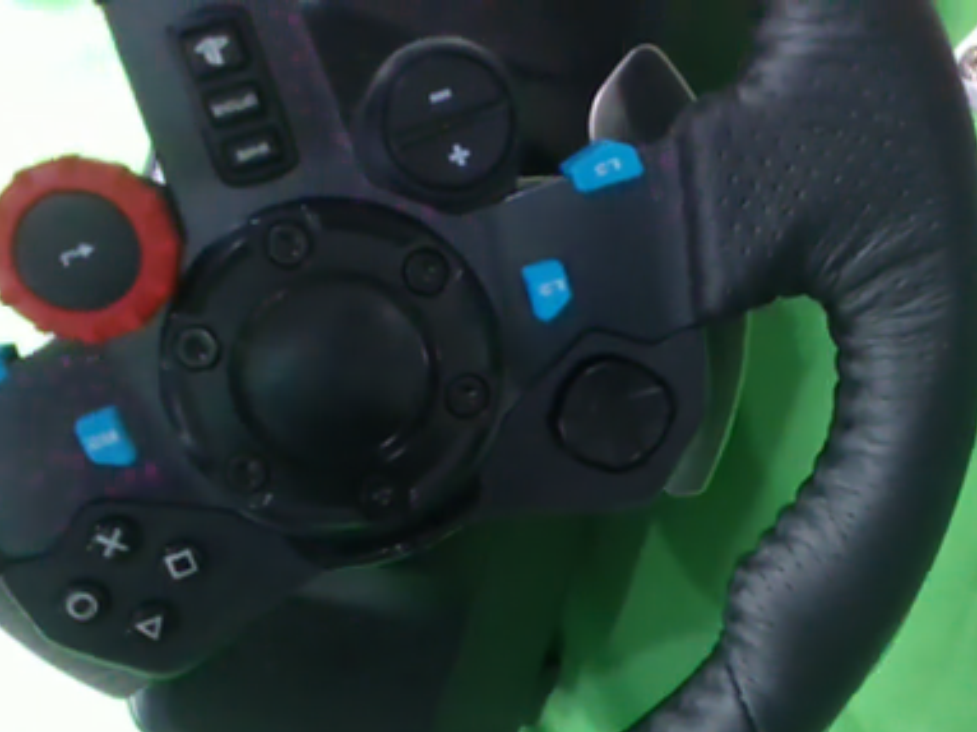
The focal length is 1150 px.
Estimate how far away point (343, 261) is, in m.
0.235
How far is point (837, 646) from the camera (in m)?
0.259
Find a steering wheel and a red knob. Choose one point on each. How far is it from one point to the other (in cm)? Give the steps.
Steering wheel: pixel (376, 360), depth: about 23.9 cm
Red knob: pixel (80, 253), depth: about 22.2 cm
Difference in the image plane: about 5.8 cm
Depth difference = 23.9 - 22.2 = 1.7 cm
Straight-line distance = sqrt(difference in the image plane^2 + depth difference^2) = sqrt(5.8^2 + 1.7^2) = 6.0 cm
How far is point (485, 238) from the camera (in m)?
0.240
